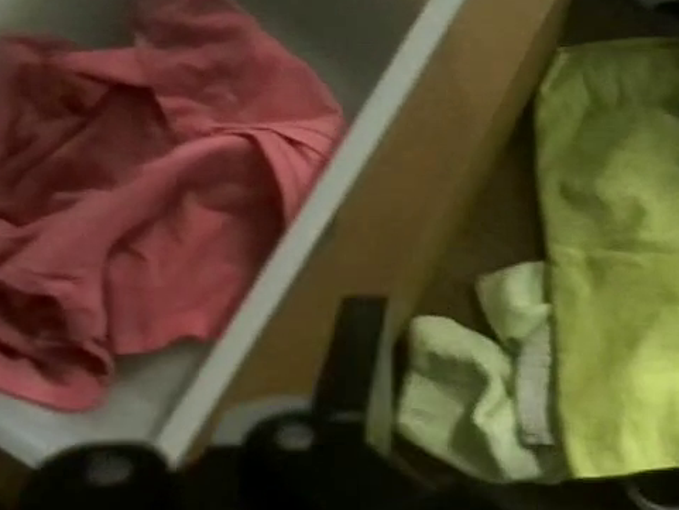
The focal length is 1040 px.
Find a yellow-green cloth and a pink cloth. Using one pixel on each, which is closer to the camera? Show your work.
Yellow-green cloth: at (635, 190), depth ≈ 85.9 cm
Pink cloth: at (109, 229), depth ≈ 53.8 cm
Comparison: 53.8 < 85.9
Answer: pink cloth
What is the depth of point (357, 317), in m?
0.146
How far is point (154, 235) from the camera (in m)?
0.572
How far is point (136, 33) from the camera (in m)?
0.612
